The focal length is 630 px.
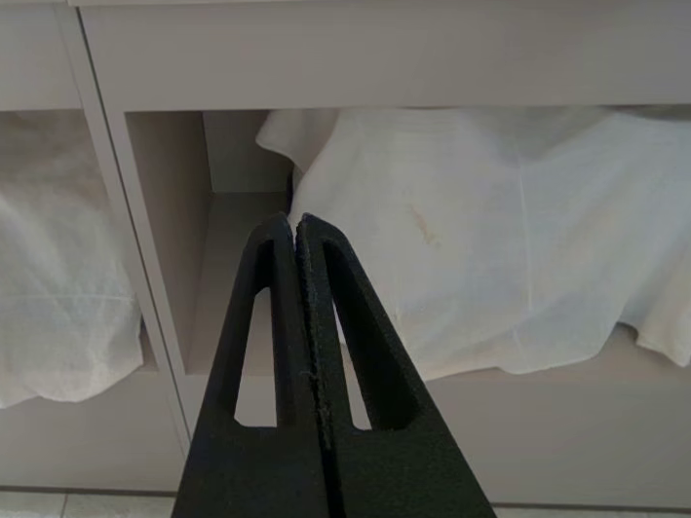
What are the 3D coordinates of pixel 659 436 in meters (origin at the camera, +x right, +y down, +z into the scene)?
(0.425, 0.245, 0.945)

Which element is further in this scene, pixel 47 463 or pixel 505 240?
pixel 47 463

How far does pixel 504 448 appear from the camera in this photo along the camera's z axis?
958 millimetres

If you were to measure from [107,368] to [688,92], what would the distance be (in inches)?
25.86

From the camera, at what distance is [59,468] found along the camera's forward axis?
38.56 inches

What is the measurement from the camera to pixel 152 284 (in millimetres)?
647

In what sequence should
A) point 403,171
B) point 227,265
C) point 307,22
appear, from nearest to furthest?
point 307,22 < point 403,171 < point 227,265

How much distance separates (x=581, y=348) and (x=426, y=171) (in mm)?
327

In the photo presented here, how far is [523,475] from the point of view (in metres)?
1.031

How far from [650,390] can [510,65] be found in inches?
21.44

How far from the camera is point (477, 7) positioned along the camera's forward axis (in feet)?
1.457

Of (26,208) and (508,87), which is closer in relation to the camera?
(508,87)

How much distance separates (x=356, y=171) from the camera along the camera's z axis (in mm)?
675

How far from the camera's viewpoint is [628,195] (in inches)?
28.30

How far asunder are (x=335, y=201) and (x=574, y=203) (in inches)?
9.95

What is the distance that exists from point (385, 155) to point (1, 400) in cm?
56.2

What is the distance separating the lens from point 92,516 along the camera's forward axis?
3.385 ft

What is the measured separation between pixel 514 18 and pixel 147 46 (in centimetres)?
25.6

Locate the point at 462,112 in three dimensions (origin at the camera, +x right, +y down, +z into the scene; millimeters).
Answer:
(109, -142, 636)

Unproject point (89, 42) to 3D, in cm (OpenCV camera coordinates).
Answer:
(-18.7, -16.0, 44.3)

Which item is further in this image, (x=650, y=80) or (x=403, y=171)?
(x=403, y=171)

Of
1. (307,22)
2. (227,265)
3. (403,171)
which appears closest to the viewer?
(307,22)

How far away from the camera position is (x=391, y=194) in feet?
2.297
